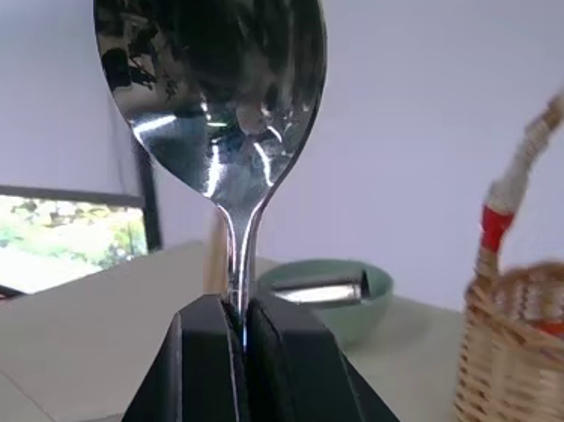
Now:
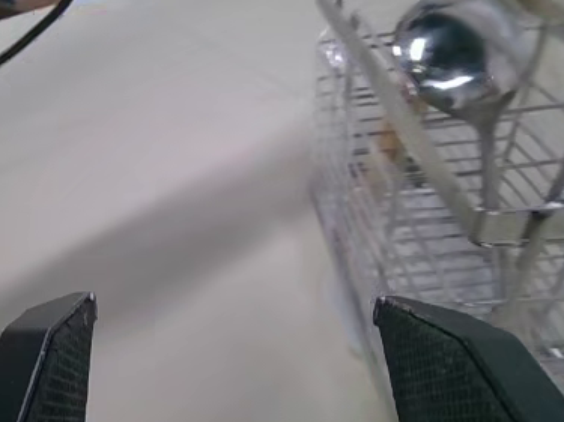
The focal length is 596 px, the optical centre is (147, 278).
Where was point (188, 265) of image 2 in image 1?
out of view
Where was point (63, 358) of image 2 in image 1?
on the gripper
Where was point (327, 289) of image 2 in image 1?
out of view
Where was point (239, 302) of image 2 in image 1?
out of view
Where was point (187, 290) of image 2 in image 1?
out of view
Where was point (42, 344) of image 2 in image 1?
on the gripper
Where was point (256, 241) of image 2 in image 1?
out of view
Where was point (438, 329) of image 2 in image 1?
on the gripper
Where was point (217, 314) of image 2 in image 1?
out of view
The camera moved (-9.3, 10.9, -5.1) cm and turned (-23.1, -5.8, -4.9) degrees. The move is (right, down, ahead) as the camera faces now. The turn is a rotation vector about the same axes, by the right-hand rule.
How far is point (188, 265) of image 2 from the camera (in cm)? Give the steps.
Match in image 1: out of view, so can't triangulate
Estimated depth ≈ 36.1 cm
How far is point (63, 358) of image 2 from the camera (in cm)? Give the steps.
Match in image 1: it moves with the camera, so can't triangulate
Estimated depth ≈ 7.8 cm
